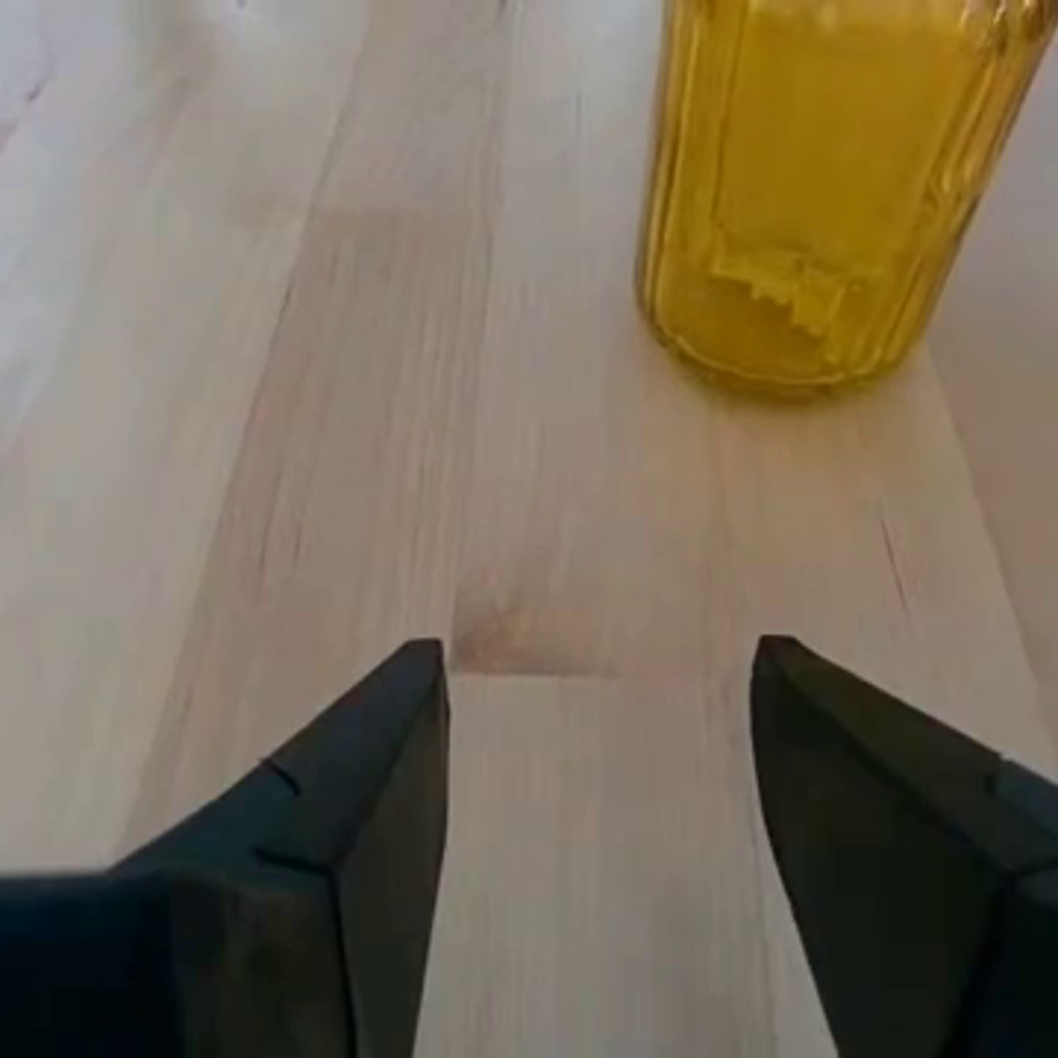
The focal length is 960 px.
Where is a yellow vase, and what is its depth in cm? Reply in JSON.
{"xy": [839, 101], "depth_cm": 14.9}
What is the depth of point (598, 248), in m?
0.224
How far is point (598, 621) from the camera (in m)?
0.162
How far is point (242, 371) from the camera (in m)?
0.204
